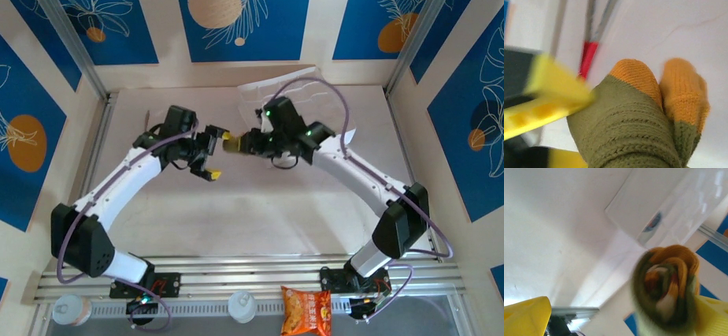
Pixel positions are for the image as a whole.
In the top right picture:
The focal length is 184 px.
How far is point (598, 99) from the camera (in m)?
0.093
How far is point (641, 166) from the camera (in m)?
0.050
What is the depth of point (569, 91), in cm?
10.0
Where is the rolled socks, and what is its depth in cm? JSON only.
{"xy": [634, 153], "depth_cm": 5.3}
